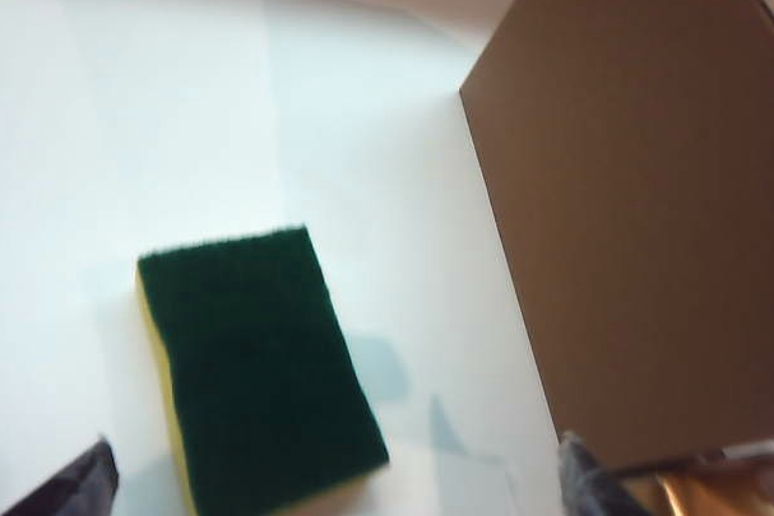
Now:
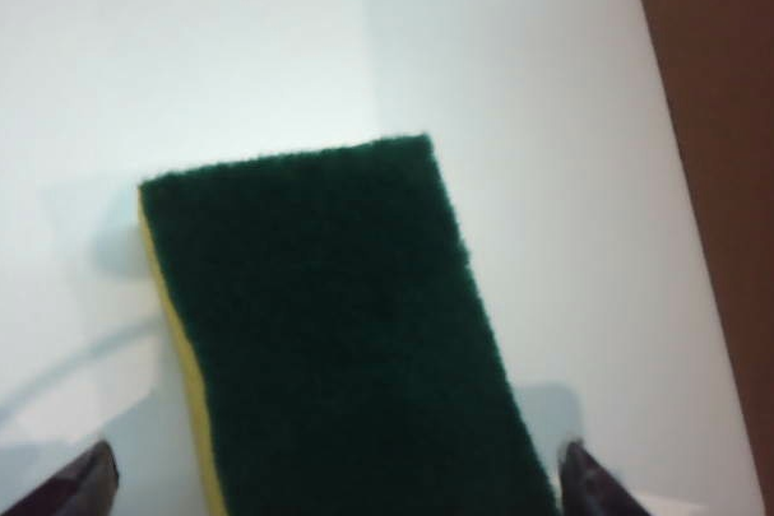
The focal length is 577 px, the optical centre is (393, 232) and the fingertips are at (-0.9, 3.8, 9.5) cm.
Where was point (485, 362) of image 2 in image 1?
[337, 353]
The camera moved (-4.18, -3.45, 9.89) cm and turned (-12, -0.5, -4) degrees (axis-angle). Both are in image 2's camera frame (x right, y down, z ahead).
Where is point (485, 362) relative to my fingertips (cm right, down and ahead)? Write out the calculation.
In image 1: (337, 353)
Lens distortion: small
Corrected for the turn = (337, 353) rotated by (12, 0.5, 4) degrees = (339, 227)
Shift in x = 339 - 485 = -146 px
Pixels from centre = 339 - 393 = -54 px
Depth = (focal length * move right - pixels from centre * move ahead) / shift = (577 * (-4.18) - (-54) * 9.89) / (-146) = (-2411.86 - (-534.06)) / (-146) = -1877.8 / (-146) = 12.9 cm
Right of the camera = (x - centre x) * depth / focal length = (485 - 393) * 12.9 / 577 = 2.1 cm
Down from the camera = (y - centre y) * depth / focal length = (362 - 232) * 12.9 / 577 = 2.9 cm
From the fingertips = (right, down, depth) - fingertips = (2.1, 2.9, 12.9) - (-0.9, 3.8, 9.5) = (3.0, -0.9, 3.4) cm
Is that point where the fingertips would close? no
